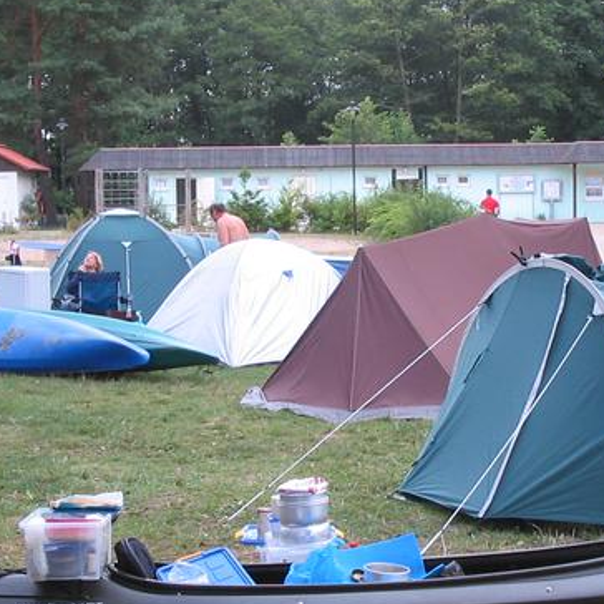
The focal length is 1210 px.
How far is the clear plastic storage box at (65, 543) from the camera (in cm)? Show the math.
Endpoints: (23, 547), (111, 547)
Real size: about 33.1 cm
Size in the image = 111 - 23 = 88 px
Depth = focal length * real size / size in the image = 1210 * 33.1 / 88 = 455.1 cm
